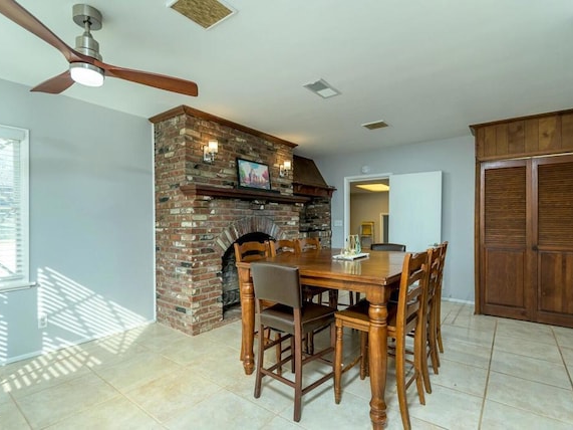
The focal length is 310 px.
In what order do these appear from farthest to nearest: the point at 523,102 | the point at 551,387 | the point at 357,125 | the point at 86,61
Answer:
the point at 357,125, the point at 523,102, the point at 551,387, the point at 86,61

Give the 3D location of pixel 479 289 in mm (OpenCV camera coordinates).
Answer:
(2433, 946, 4079)

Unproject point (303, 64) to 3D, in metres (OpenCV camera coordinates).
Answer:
(0.13, -1.17, 2.45)

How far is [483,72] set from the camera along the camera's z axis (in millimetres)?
2645

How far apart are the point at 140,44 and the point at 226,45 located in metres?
0.58

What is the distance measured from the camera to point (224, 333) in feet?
11.0

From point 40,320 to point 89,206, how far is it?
3.73 feet

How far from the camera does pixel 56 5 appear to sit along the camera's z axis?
1.69 metres

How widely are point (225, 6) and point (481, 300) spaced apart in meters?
4.28

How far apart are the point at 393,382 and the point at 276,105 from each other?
8.89ft

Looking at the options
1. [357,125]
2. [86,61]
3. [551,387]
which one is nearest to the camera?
[86,61]

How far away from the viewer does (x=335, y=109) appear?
3423 mm

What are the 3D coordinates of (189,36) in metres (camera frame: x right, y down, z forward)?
(-0.64, -1.17, 2.04)

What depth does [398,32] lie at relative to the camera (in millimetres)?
2055

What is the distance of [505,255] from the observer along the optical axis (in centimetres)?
394

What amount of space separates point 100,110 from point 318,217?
4.04 metres

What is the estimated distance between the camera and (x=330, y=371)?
8.20 ft

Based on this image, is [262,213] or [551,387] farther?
[262,213]

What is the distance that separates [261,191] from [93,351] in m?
2.48

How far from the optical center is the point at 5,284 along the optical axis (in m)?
2.58

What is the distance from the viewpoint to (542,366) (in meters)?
2.66

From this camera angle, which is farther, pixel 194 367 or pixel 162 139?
pixel 162 139

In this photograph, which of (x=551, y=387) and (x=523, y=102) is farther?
(x=523, y=102)
